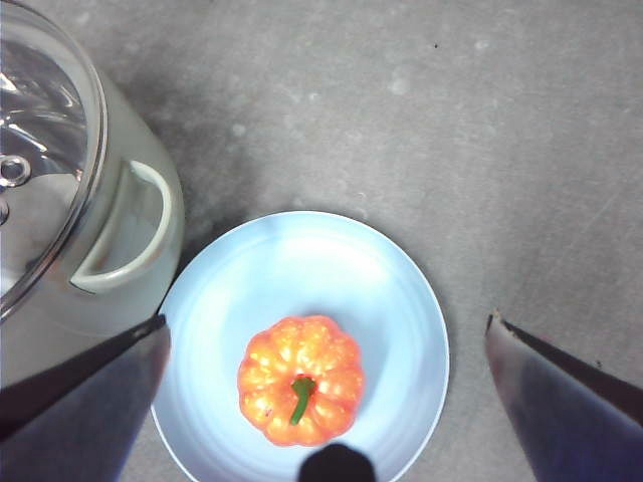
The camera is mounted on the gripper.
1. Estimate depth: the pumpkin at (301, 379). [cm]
26.4
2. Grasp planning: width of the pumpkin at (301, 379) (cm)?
7.5
